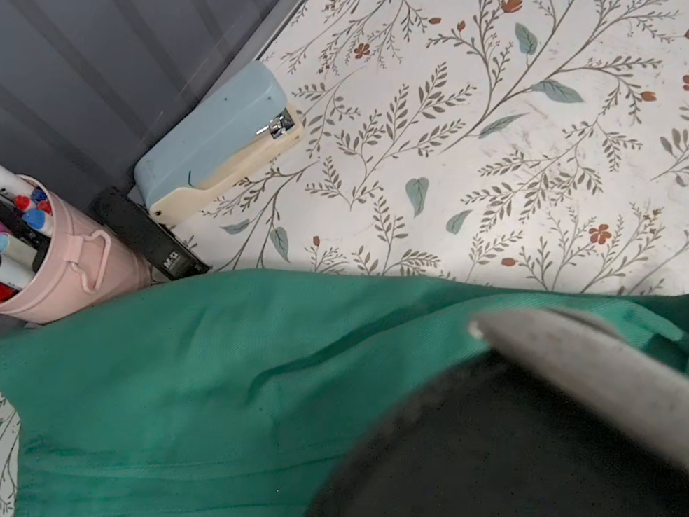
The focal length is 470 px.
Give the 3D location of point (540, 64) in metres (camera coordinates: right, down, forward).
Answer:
(0.154, -0.141, 0.412)

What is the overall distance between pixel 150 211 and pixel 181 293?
0.282 ft

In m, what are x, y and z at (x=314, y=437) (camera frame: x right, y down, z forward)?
(-0.022, 0.122, 0.326)

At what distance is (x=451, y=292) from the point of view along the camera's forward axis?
344 mm

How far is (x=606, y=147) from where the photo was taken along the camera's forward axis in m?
0.378

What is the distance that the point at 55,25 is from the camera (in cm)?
35.2

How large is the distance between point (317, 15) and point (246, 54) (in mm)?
77

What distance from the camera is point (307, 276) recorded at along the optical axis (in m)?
0.360

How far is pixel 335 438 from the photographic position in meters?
0.322

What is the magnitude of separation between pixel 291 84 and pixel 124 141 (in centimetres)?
16.4

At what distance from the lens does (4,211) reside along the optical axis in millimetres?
295

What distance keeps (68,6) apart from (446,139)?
0.300 m

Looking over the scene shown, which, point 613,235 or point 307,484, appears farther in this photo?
point 613,235

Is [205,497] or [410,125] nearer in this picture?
[205,497]

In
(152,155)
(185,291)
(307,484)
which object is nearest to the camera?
(307,484)

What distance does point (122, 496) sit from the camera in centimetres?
34.5

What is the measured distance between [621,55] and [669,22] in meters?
0.041

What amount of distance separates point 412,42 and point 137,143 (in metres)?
0.267

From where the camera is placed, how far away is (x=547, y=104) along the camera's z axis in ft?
1.311

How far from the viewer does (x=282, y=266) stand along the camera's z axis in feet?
1.292

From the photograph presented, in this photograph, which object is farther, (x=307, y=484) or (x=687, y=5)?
(x=687, y=5)

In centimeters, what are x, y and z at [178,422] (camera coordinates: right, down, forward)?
(-13.2, 12.2, 35.2)

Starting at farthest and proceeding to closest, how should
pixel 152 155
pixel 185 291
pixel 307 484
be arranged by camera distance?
pixel 152 155 → pixel 185 291 → pixel 307 484
